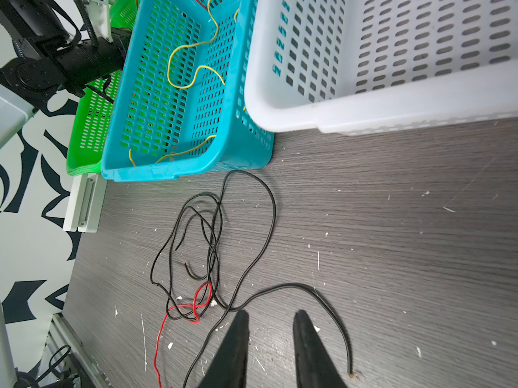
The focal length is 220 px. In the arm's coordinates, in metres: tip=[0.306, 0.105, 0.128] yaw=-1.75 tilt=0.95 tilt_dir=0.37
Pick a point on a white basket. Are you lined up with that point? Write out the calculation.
White basket: pixel (332, 50)
Where the gripper would land if lowered straight down: (357, 295)
Gap right in the image ≈ 0.010 m (measured in the arm's xy plane; from this camera angle, the point appears left of the landing spot)
Gap up in the image ≈ 0.210 m
Image right, in the arm's axes = (cos(yaw), sin(yaw)) = (cos(-1.75), sin(-1.75)) = (-0.178, -0.984)
Image up, in the arm's axes = (-sin(yaw), cos(yaw)) = (0.984, -0.178)
Move = gap right × image right + gap up × image up = 0.010 × (-0.178, -0.984) + 0.210 × (0.984, -0.178) = (0.205, -0.047) m
New position = tip + move = (0.306, 0.105) + (0.205, -0.047) = (0.511, 0.058) m
Length of the move = √(0.205² + (-0.047)²) = 0.210 m
Lined up (within 0.02 m)? 0.210 ≥ 0.02, so no
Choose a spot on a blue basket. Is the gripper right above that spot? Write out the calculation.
Blue basket: pixel (164, 119)
Where the gripper would land if lowered straight down: (357, 295)
Gap right in the image ≈ -0.264 m
Gap up in the image ≈ 0.236 m
Image right, in the arm's axes = (cos(yaw), sin(yaw)) = (cos(-1.75), sin(-1.75)) = (-0.178, -0.984)
Image up, in the arm's axes = (-sin(yaw), cos(yaw)) = (0.984, -0.178)
Move = gap right × image right + gap up × image up = -0.264 × (-0.178, -0.984) + 0.236 × (0.984, -0.178) = (0.279, 0.218) m
New position = tip + move = (0.306, 0.105) + (0.279, 0.218) = (0.585, 0.323) m
Length of the move = √(0.279² + 0.218²) = 0.354 m
Lined up (within 0.02 m)? 0.354 ≥ 0.02, so no
